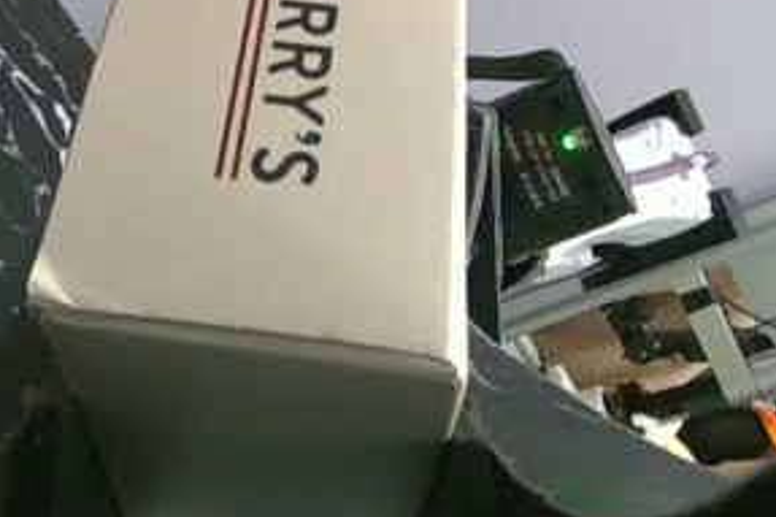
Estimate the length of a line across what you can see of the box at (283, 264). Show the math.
True size ≈ 3.3 cm
Opposite edges: (58, 196), (462, 318)
Size in pixels = √((462 − 58)² + (318 − 196)²) = 422 px
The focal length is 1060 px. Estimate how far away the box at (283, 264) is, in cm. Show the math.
Distance from the camera = focal length × true size / size in pixels = 1060 × 3.3 / 422 = 8.3 cm
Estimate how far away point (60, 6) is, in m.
0.788
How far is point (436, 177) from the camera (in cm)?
8.5
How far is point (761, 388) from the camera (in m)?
0.975
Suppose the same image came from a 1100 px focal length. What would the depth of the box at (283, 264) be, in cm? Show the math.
Distance from the camera = focal length × true size / size in pixels = 1100 × 3.3 / 422 = 8.6 cm
